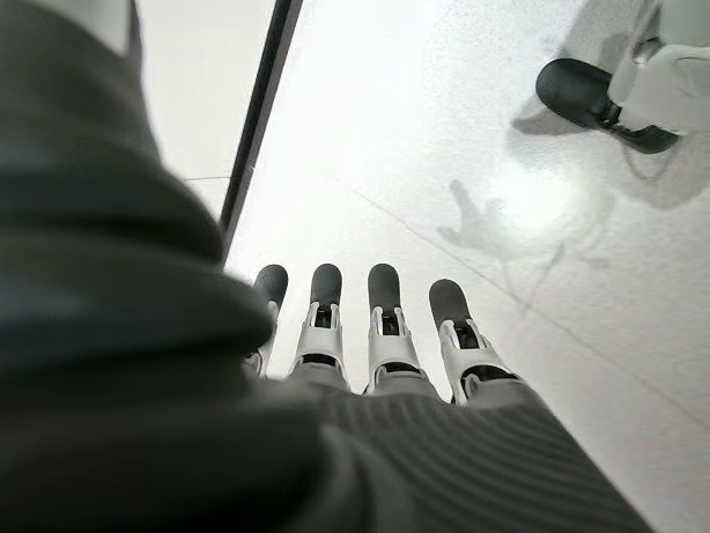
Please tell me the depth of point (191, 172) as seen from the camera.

The z-distance from the camera to point (191, 172) is 59.4 cm.

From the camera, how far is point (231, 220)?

From where the picture was taken, point (231, 220) is about 74.9 cm away.

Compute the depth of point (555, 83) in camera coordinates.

As far as I can tell, point (555, 83) is 45.6 cm from the camera.

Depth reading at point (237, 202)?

Seen from the camera, point (237, 202) lies at a depth of 72.7 cm.

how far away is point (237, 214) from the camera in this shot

The distance between the lens and point (237, 214) is 74.9 cm.

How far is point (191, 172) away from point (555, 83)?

The vector from point (191, 172) to point (555, 83) has a length of 56.5 cm.

